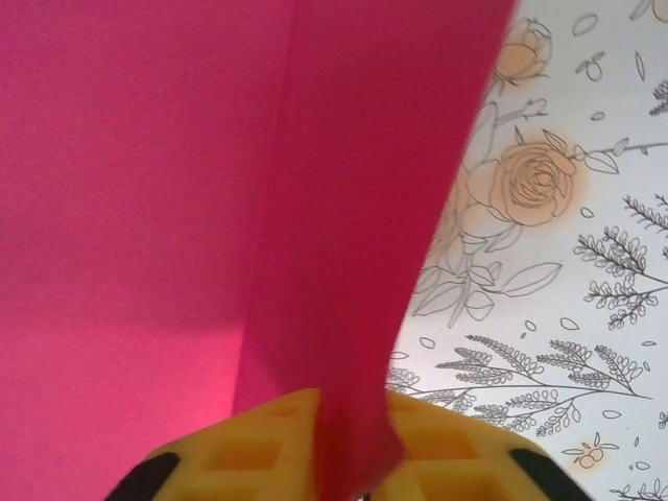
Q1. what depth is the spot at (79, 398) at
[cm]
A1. about 12.9 cm

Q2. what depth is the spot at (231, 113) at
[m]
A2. about 0.120 m

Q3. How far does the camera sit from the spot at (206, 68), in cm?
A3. about 11.7 cm

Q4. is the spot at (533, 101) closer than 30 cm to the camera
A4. yes

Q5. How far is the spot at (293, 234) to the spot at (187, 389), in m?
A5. about 0.062 m

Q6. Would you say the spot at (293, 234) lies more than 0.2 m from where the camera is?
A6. no

